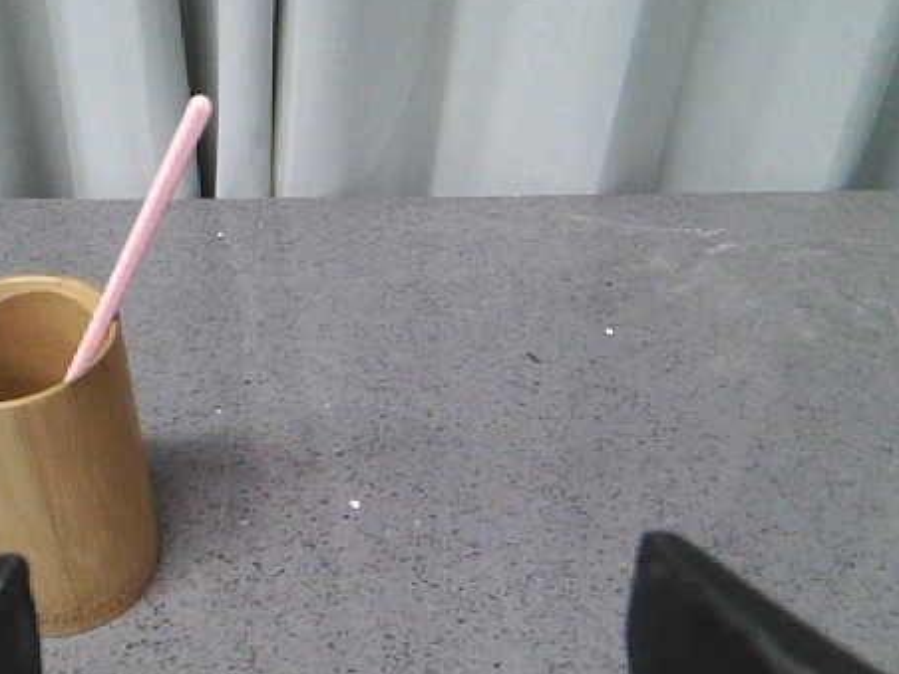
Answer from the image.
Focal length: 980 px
the bamboo holder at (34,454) separation from fingertips (centimetres) = 25.3
the pale pink chopstick fingertip range (centimetres) = 25.8
